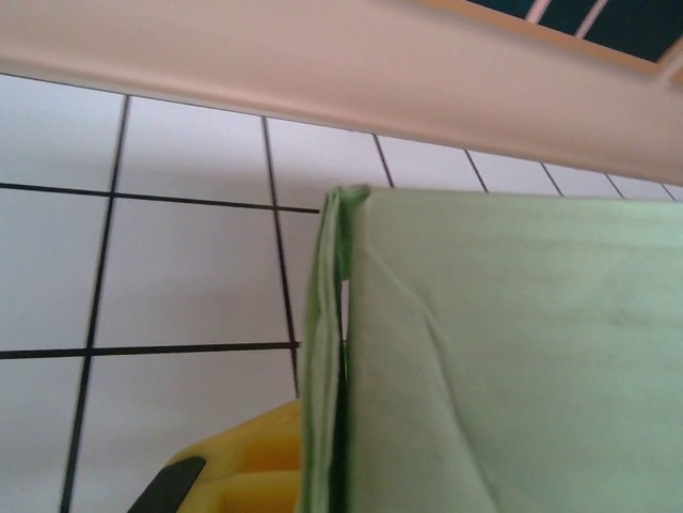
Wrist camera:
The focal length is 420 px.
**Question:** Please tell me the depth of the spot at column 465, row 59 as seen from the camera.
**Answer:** Approximately 0.371 m.

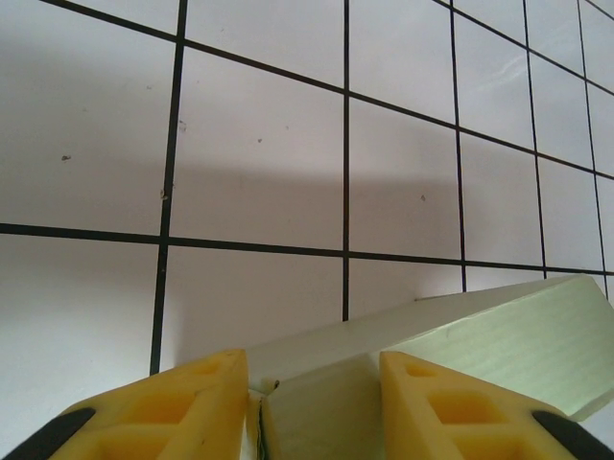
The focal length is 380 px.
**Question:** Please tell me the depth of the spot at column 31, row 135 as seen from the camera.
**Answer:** Approximately 0.152 m.

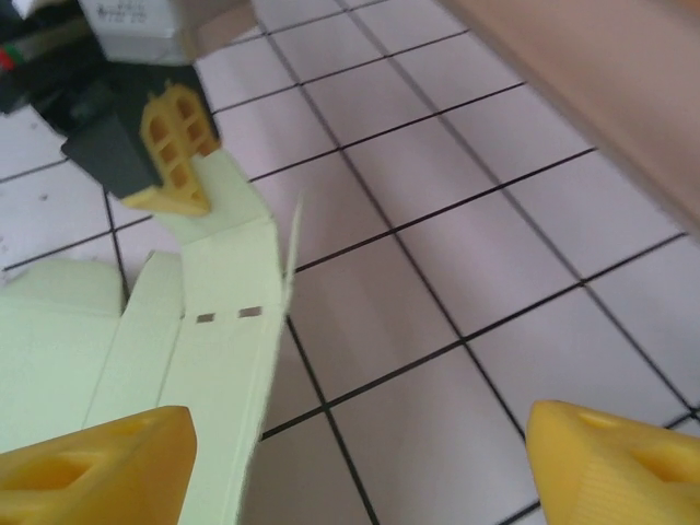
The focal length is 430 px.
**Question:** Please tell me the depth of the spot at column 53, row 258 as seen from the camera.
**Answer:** Approximately 0.331 m.

